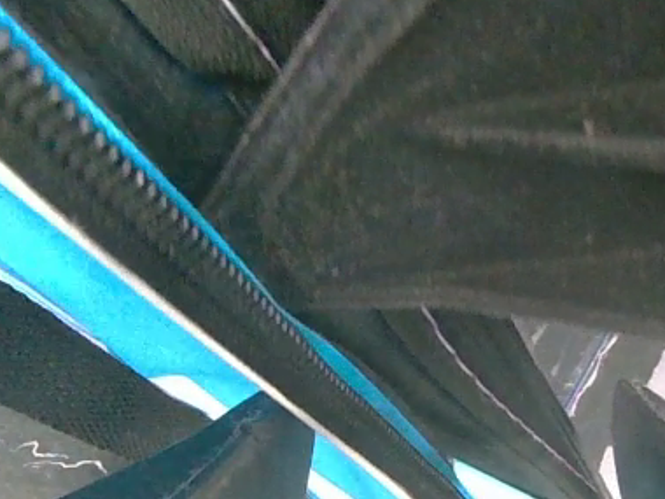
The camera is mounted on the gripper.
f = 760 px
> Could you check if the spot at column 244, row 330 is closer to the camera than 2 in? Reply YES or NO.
NO
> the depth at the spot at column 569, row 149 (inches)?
about 2.6 in
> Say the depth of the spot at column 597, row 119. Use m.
about 0.063 m
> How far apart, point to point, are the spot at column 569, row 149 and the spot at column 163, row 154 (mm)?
about 43 mm
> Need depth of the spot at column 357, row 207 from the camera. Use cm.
about 8.0 cm
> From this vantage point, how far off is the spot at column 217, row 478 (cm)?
about 9.7 cm
